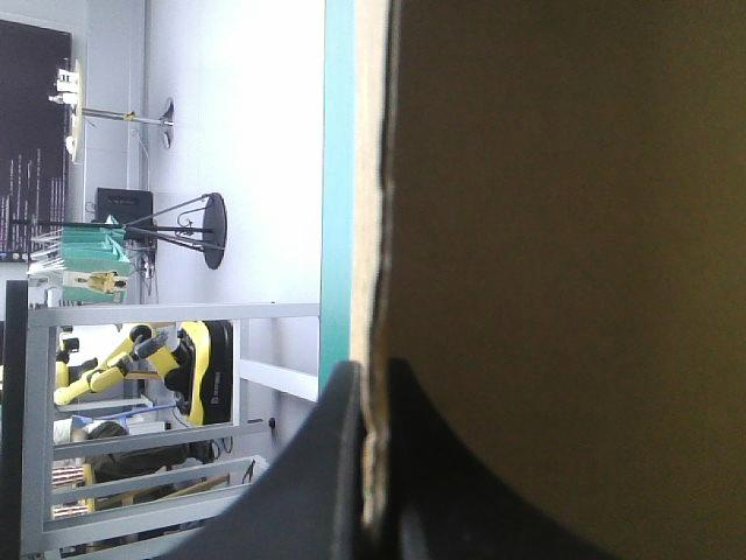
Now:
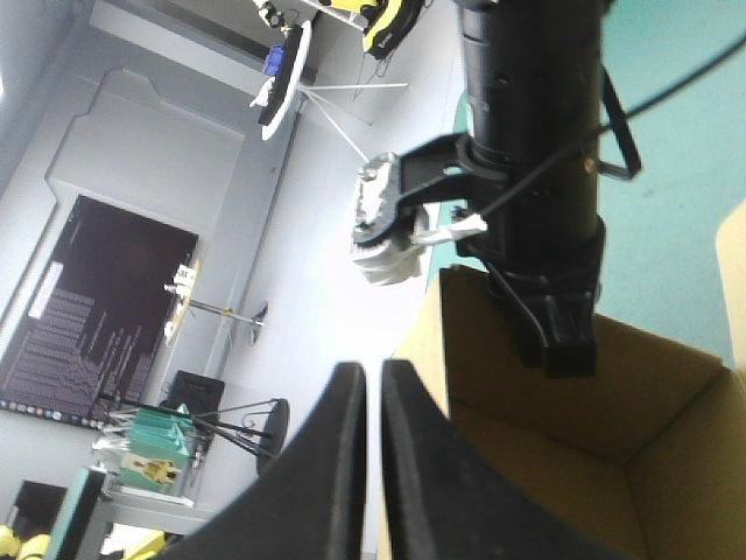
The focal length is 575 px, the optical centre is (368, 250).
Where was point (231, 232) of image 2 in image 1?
[108, 23]
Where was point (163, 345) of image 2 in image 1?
[71, 164]
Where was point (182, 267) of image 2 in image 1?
[62, 72]
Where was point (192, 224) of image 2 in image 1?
[60, 20]
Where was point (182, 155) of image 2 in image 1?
out of view
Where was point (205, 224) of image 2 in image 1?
[75, 18]
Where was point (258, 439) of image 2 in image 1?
[199, 235]
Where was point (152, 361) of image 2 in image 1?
[65, 183]
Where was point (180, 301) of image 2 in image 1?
[72, 111]
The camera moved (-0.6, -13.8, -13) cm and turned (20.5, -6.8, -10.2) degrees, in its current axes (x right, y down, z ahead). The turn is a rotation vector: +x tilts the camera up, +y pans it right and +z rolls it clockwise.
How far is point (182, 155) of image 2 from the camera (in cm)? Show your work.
In image 1: out of view, so can't triangulate
Estimated depth ≈ 485.7 cm
